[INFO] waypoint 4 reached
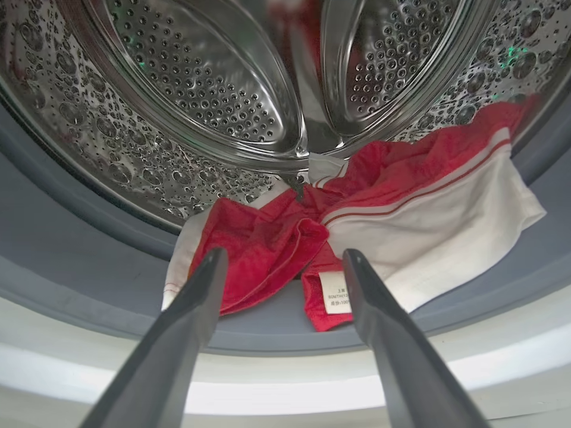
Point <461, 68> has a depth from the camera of 36.5cm.
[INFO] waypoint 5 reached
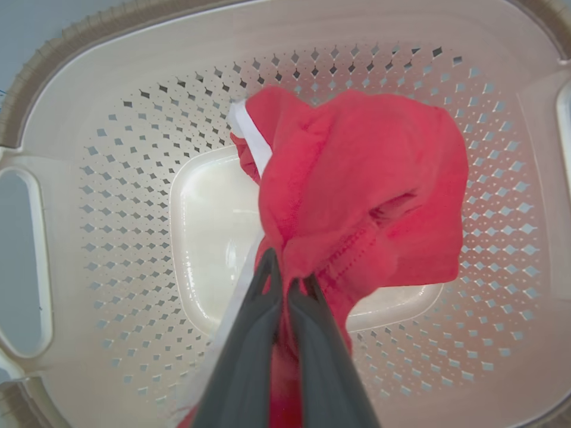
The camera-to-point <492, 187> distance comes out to 18.8cm.
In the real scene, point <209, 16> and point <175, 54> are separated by 3.1cm, point to point.
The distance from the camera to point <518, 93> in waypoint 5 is 15.3cm.
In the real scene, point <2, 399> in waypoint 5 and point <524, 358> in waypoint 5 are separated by 24.9cm, point to point.
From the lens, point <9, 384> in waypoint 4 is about 16.9cm away.
